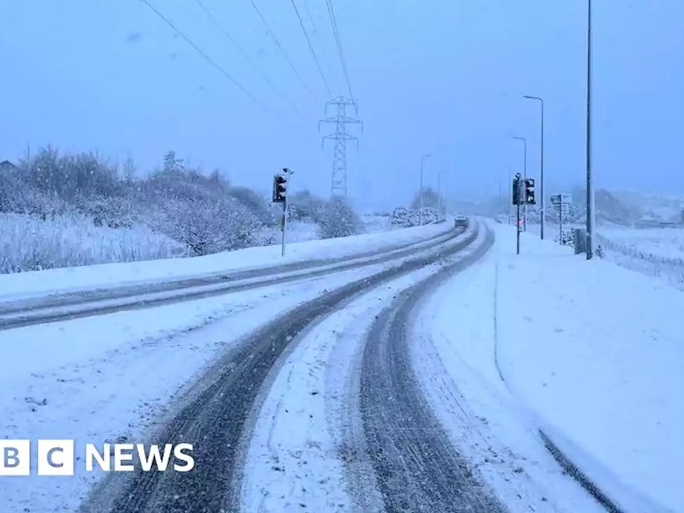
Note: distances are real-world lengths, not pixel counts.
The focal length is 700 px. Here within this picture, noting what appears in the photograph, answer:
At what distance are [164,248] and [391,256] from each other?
9457 millimetres

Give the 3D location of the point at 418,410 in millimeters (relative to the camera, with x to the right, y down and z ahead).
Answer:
(769, 1540, 6962)

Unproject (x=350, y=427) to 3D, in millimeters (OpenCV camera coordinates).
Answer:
(83, 1551, 6319)

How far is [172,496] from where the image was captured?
4.75 metres

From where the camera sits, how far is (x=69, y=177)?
46358 millimetres

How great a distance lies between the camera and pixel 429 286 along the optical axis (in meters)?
18.5

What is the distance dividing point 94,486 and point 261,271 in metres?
16.4

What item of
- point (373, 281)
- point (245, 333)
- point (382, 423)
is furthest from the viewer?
point (373, 281)

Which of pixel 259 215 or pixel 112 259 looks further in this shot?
pixel 259 215

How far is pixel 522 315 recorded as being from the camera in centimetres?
1338

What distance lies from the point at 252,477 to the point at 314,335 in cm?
602

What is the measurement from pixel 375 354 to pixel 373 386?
1.80 meters

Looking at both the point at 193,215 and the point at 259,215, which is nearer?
the point at 193,215

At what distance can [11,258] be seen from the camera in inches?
846

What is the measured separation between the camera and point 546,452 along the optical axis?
225 inches

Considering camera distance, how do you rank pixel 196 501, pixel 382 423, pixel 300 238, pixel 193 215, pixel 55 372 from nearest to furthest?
pixel 196 501 → pixel 382 423 → pixel 55 372 → pixel 193 215 → pixel 300 238

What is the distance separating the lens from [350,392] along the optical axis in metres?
7.59

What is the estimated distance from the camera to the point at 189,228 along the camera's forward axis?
32158 mm

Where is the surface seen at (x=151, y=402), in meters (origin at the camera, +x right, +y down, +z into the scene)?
(-1.87, 1.44, 7.00)

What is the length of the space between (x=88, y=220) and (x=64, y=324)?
88.8ft

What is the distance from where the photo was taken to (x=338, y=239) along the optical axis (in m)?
36.4

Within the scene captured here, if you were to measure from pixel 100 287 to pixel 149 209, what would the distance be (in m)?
27.0

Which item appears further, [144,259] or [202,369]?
[144,259]
